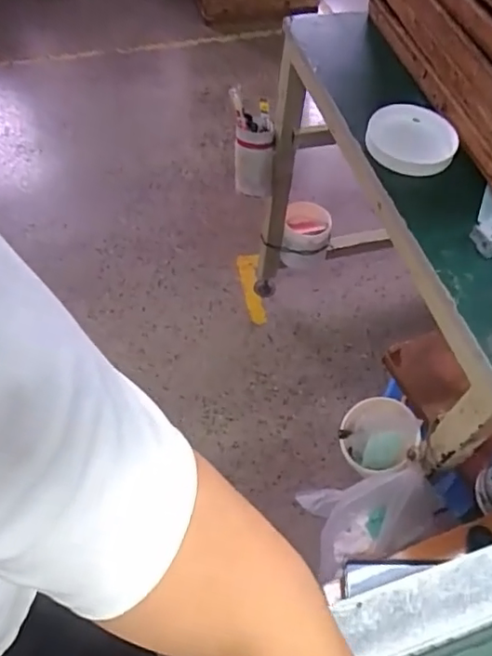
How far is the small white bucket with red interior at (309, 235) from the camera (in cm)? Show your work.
Edges: (305, 201), (305, 269)
Physical size ≈ 17.0 cm
Size in the image = 269 − 201 = 68 px
Focal length ≈ 560 px
Depth = focal length × physical size ÷ size in the image = 560 × 17.0 ÷ 68 = 140.0 cm
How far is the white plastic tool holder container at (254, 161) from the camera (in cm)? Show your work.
Edges: (254, 117), (254, 197)
Physical size ≈ 16.8 cm
Size in the image = 197 − 117 = 80 px
Depth = focal length × physical size ÷ size in the image = 560 × 16.8 ÷ 80 = 117.6 cm
